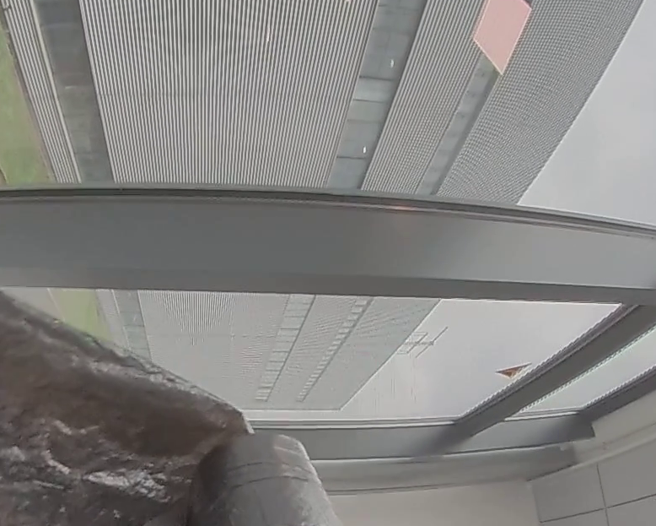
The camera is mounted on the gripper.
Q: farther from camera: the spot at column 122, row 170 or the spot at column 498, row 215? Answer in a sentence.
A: Of the spot at column 122, row 170 and the spot at column 498, row 215, the one sitting further away is the spot at column 498, row 215.
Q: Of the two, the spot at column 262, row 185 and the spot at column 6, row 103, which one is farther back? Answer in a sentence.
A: Measured from the camera, the farther of the spot at column 262, row 185 and the spot at column 6, row 103 is the spot at column 262, row 185.
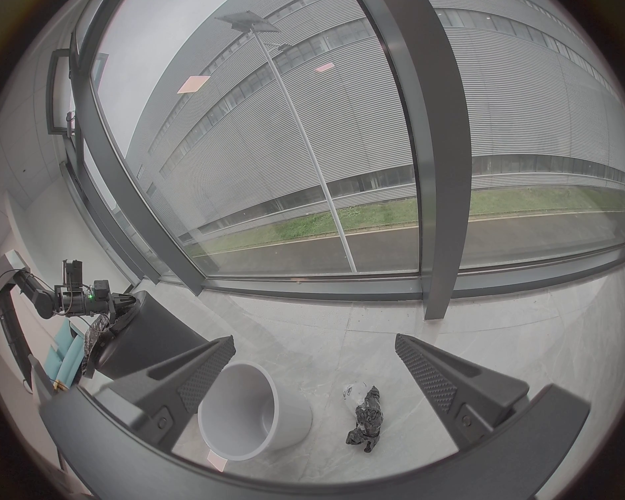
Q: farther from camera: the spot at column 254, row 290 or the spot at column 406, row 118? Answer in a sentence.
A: Of the spot at column 254, row 290 and the spot at column 406, row 118, the one sitting further away is the spot at column 254, row 290.
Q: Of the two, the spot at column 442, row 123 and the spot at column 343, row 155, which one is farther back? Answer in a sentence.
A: Measured from the camera, the farther of the spot at column 442, row 123 and the spot at column 343, row 155 is the spot at column 343, row 155.
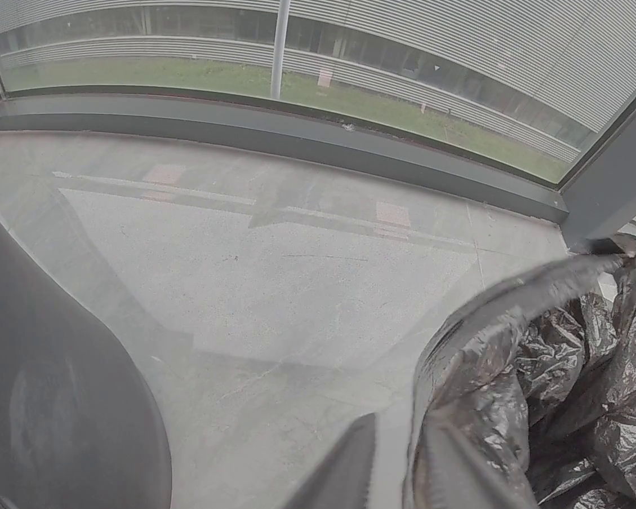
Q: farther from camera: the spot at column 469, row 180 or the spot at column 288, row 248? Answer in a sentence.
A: Of the spot at column 469, row 180 and the spot at column 288, row 248, the one sitting further away is the spot at column 469, row 180.
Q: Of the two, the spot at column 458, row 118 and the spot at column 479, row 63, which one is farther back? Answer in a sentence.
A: Measured from the camera, the farther of the spot at column 458, row 118 and the spot at column 479, row 63 is the spot at column 458, row 118.
